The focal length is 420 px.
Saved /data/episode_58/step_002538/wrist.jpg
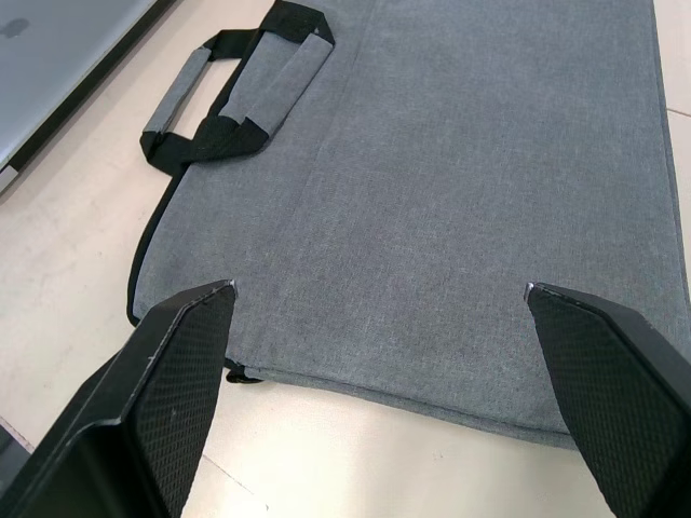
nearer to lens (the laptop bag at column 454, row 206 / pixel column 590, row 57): laptop bag at column 454, row 206
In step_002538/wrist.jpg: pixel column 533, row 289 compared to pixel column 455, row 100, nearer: pixel column 533, row 289
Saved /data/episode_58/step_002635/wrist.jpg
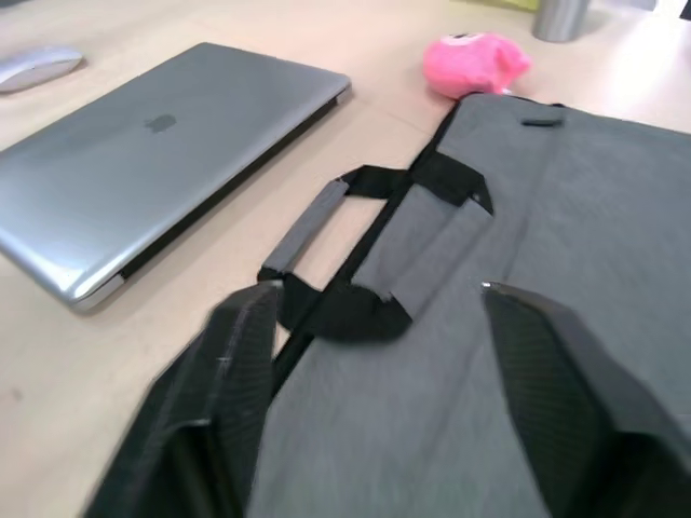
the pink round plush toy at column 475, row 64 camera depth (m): 0.378
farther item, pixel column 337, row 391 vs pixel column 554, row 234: pixel column 554, row 234
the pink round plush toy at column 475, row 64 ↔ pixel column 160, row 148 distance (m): 0.284
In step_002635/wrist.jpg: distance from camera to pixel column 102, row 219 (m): 0.298
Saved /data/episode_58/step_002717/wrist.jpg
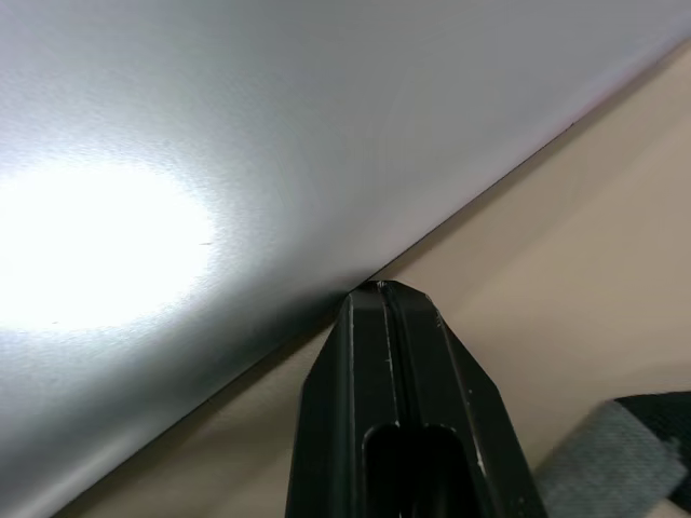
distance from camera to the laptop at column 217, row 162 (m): 0.078
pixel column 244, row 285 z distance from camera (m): 0.080
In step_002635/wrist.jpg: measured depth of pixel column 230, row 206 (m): 0.321
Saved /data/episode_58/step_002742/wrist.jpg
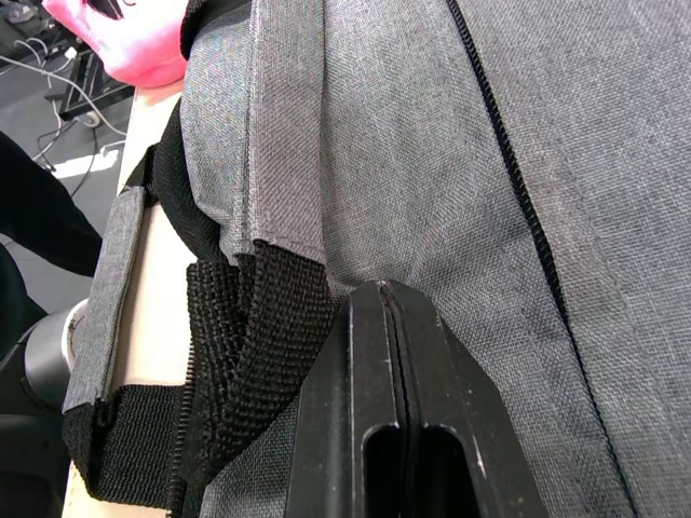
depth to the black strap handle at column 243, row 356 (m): 0.076
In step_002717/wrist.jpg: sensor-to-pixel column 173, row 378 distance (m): 0.079
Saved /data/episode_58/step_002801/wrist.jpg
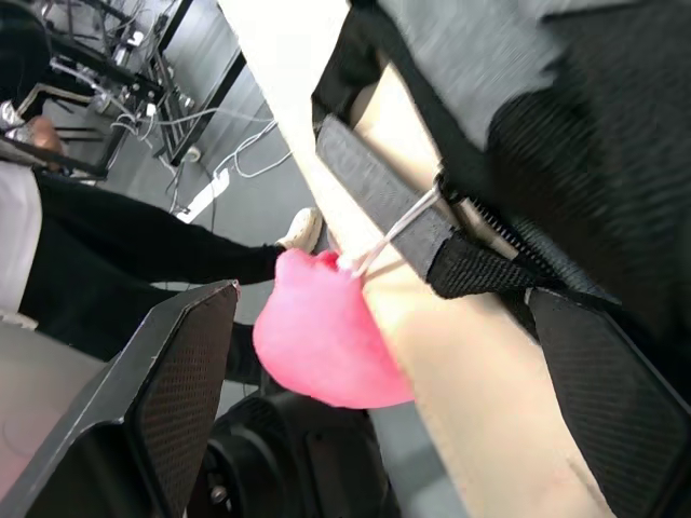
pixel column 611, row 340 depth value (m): 0.070
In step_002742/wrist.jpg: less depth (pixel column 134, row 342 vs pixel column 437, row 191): pixel column 437, row 191
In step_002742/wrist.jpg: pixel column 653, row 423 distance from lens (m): 0.066
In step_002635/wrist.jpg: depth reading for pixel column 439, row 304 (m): 0.234
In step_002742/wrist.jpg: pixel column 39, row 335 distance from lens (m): 0.295
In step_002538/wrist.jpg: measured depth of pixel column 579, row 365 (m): 0.081
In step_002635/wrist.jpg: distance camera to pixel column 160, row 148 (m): 0.352
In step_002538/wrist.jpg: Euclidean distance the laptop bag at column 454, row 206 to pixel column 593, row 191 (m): 0.075
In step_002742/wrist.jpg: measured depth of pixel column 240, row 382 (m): 0.075
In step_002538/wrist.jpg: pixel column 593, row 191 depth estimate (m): 0.225
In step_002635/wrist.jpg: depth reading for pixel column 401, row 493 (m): 0.173
